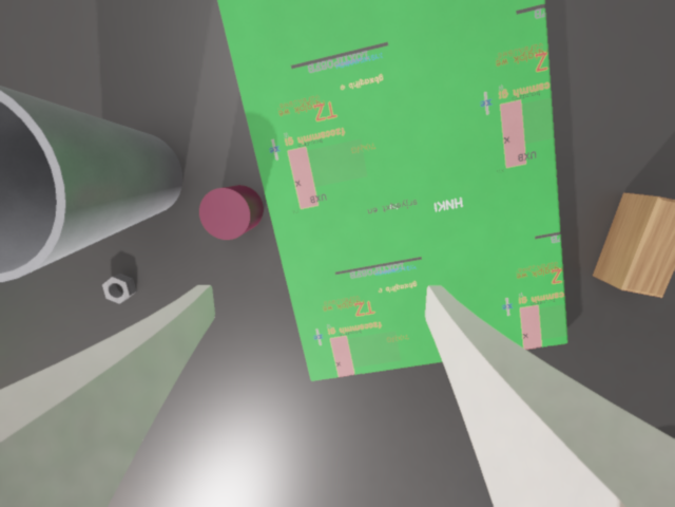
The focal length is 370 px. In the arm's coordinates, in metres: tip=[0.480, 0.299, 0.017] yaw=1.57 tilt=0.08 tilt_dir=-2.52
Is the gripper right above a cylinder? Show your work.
Cylinder: pixel (231, 211)
Going straight down, the gripper lands at: (331, 259)
Gap right in the image: about -0.054 m
Gap up in the image: about 0.031 m
Image right, in the arm's axes = (cos(yaw), sin(yaw)) = (cos(1.57), sin(1.57)) = (0.001, 1.000)
Image up, in the arm's axes = (-sin(yaw), cos(yaw)) = (-1.000, 0.001)
Move = gap right * image right + gap up * image up = -0.054 * (0.001, 1.000) + 0.031 * (-1.000, 0.001) = (-0.031, -0.054) m
Target = tip + move = (0.480, 0.299) + (-0.031, -0.054) = (0.449, 0.245) m
Distance to move = sqrt((-0.031)^2 + (-0.054)^2) = 0.062 m
Lined up (within 0.02 m)? 0.062 >= 0.02, so no
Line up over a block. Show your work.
Block: pixel (640, 245)
Going straight down, the gripper lands at: (331, 259)
Gap right in the image: about 0.164 m
Gap up in the image: about 0.015 m
Image right, in the arm's axes = (cos(yaw), sin(yaw)) = (cos(1.57), sin(1.57)) = (0.001, 1.000)
Image up, in the arm's axes = (-sin(yaw), cos(yaw)) = (-1.000, 0.001)
Move = gap right * image right + gap up * image up = 0.164 * (0.001, 1.000) + 0.015 * (-1.000, 0.001) = (-0.015, 0.164) m
Target = tip + move = (0.480, 0.299) + (-0.015, 0.164) = (0.465, 0.463) m
Distance to move = sqrt((-0.015)^2 + 0.164^2) = 0.165 m
Already lined up (within 0.02 m)? 0.165 >= 0.02, so no
